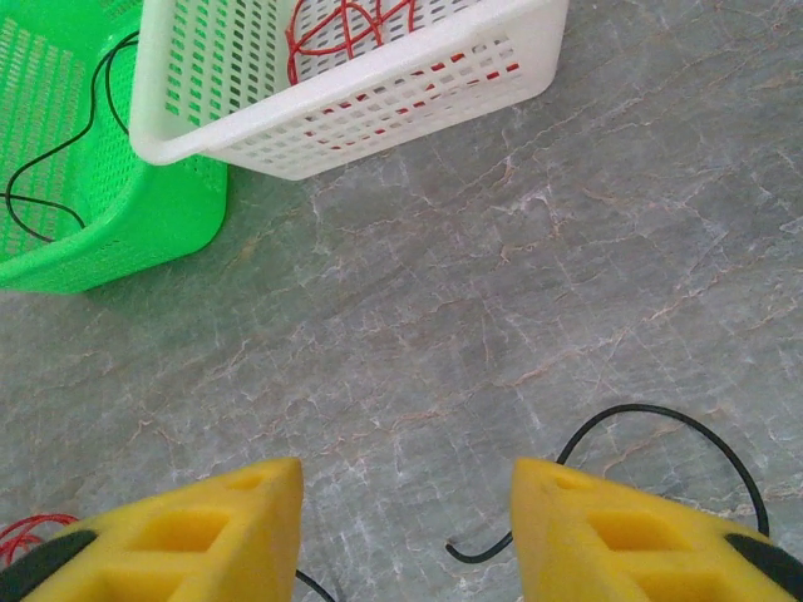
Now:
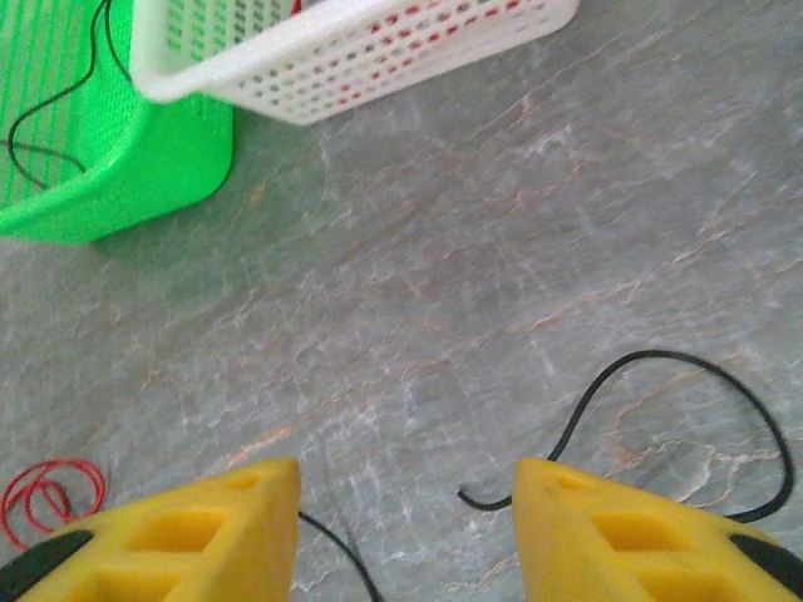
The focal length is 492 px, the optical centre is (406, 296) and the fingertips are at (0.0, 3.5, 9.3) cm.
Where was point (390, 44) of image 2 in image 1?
[379, 109]
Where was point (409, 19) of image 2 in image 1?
[396, 88]
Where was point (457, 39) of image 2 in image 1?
[442, 104]
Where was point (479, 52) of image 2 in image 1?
[463, 115]
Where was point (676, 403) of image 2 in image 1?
[660, 457]
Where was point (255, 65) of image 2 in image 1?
[251, 131]
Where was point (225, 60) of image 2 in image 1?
[222, 126]
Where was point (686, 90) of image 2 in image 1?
[658, 154]
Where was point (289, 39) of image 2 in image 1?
[283, 107]
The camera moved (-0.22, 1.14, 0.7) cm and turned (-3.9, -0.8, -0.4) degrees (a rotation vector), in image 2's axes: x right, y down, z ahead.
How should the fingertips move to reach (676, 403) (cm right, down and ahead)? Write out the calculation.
In image 1: (660, 457)
Lens distortion: small, but there's too little parallax to triangulate reliably
Depth ≈ 21.2 cm
Right of the camera ≈ 11.8 cm
Down from the camera ≈ 4.6 cm
From the fingertips = (right, down, depth) - fingertips = (11.8, 4.6, 21.2) - (0.0, 3.5, 9.3) = (11.8, 1.1, 11.9) cm
Between the fingers? no
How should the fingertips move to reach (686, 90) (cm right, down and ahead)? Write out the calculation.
In image 1: (658, 154)
Lens distortion: small
Corrected for the turn = (658, 154) rotated by (3.9, 0.8, 0.4) degrees = (674, 118)
Parallax in y = 118 - 90 = 28 px
Pixels from centre = 118 - 296 = -178 px
Depth = (focal length * move down - pixels from centre * move ahead) / parallax = (492 * 1.14 - (-178) * 0.7) / 28 = (560.88 - (-124.6)) / 28 = 685.48 / 28 = 24.5 cm
Right of the camera ≈ 14.1 cm
Down from the camera ≈ -10.4 cm
From the fingertips = (right, down, depth) - fingertips = (14.1, -10.4, 24.5) - (0.0, 3.5, 9.3) = (14.1, -13.9, 15.2) cm
Between the fingers? no
